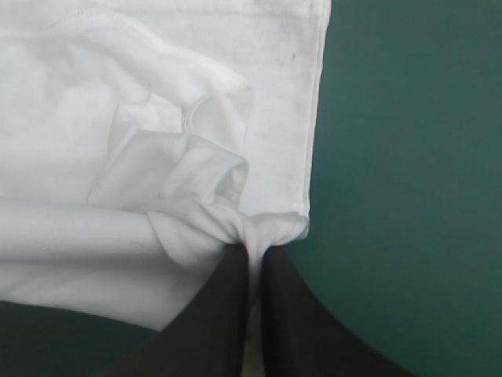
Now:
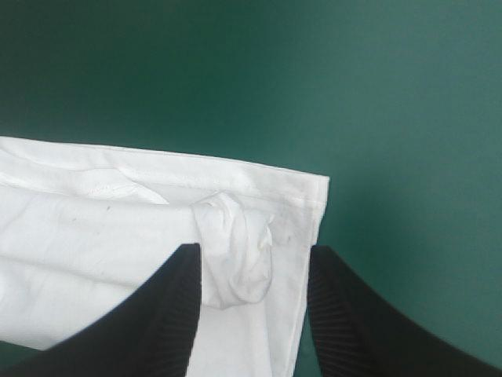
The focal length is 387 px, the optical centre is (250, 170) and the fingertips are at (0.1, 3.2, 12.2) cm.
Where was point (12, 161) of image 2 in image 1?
out of view
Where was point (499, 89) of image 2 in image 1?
out of view
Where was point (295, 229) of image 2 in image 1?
[300, 43]
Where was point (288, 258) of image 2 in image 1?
[293, 76]
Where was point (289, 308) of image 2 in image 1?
[297, 126]
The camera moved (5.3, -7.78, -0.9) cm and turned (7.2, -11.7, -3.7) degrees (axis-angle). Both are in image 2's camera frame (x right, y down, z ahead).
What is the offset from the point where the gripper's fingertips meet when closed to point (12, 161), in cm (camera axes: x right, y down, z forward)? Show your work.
In image 1: out of view, so can't triangulate
Estimated depth ≈ 29.8 cm
Right of the camera ≈ -18.1 cm
Down from the camera ≈ -0.7 cm
From the fingertips = (right, down, depth) − fingertips = (-18.1, -0.7, 29.8) − (0.1, 3.2, 12.2) = (-18.2, -3.9, 17.6) cm
If I closed now, would that point be between the fingertips? no
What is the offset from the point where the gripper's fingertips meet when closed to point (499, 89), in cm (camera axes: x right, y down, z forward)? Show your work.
In image 1: out of view, so can't triangulate
Estimated depth ≈ 21.7 cm
Right of the camera ≈ 13.8 cm
Down from the camera ≈ -4.5 cm
From the fingertips = (right, down, depth) − fingertips = (13.8, -4.5, 21.7) − (0.1, 3.2, 12.2) = (13.7, -7.7, 9.5) cm
If I closed now, would that point be between the fingertips? no
